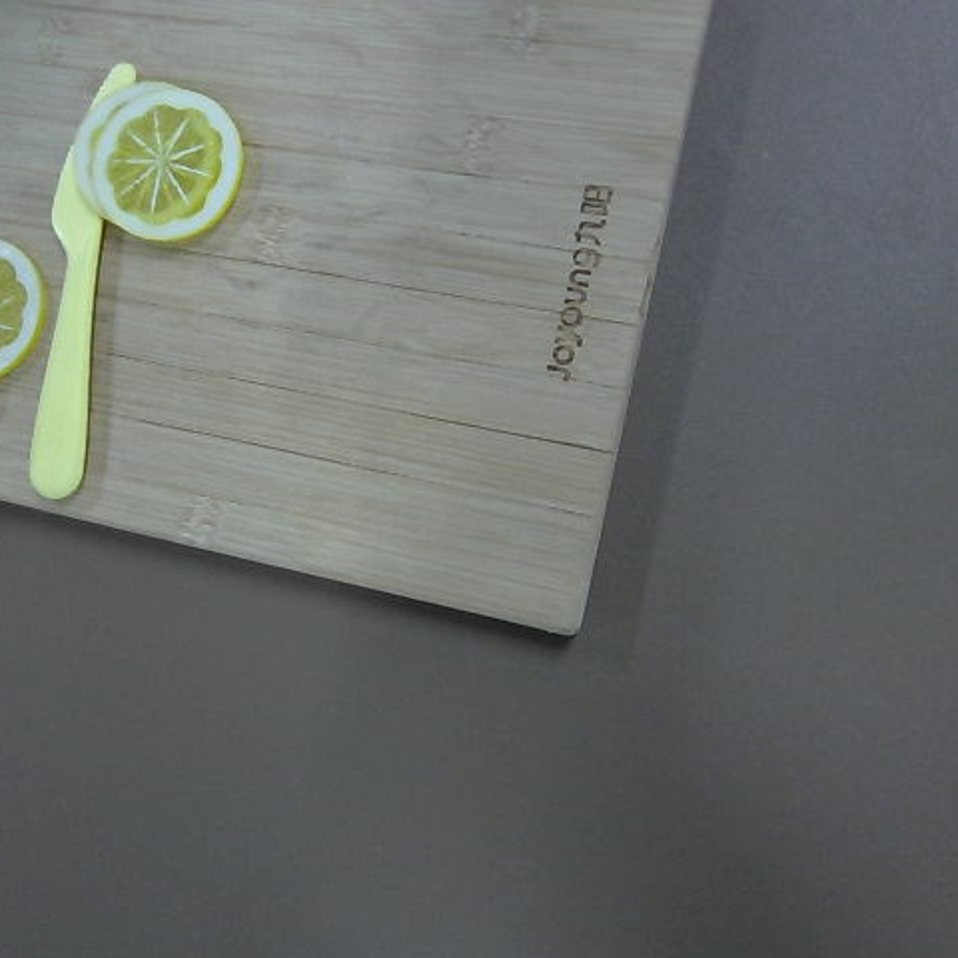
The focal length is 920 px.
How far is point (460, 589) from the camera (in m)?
0.320
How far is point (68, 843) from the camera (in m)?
0.356
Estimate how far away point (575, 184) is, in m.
0.325
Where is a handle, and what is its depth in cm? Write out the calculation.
Location: (58, 444)
Edges: (53, 497), (80, 255)
Size in the image = sqrt((80 - 53)^2 + (497 - 255)^2) = 244 px
True size: about 9.4 cm
Distance from the camera = focal length * true size / size in the image = 920 * 9.4 / 244 = 35.4 cm
